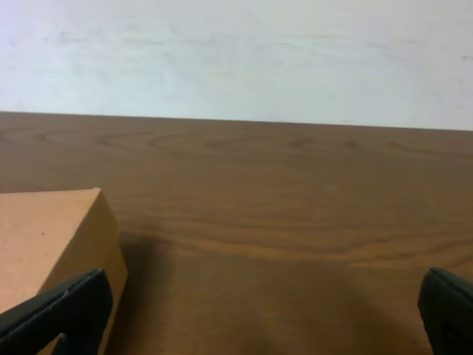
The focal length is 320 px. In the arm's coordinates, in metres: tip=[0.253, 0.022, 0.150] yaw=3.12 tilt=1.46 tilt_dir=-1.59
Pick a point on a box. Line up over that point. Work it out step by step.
Box: pixel (33, 238)
Going straight down, the gripper lands: below the picture
Gap right in the picture ≈ -0.141 m
Gap up in the picture ≈ 0.081 m
Picture right, in the arm's axes = (cos(yaw), sin(yaw)) = (cos(3.12), sin(3.12)) = (-1.000, 0.022)
Picture up, in the arm's axes = (-sin(yaw), cos(yaw)) = (-0.022, -1.000)
Move = gap right × picture right + gap up × picture up = -0.141 × (-1.000, 0.022) + 0.081 × (-0.022, -1.000) = (0.139, -0.084) m
Target = tip + move = (0.253, 0.022) + (0.139, -0.084) = (0.392, -0.062) m
Length of the move = √(0.139² + (-0.084)²) = 0.162 m
Already lined up (within 0.02 m)? 0.162 ≥ 0.02, so no
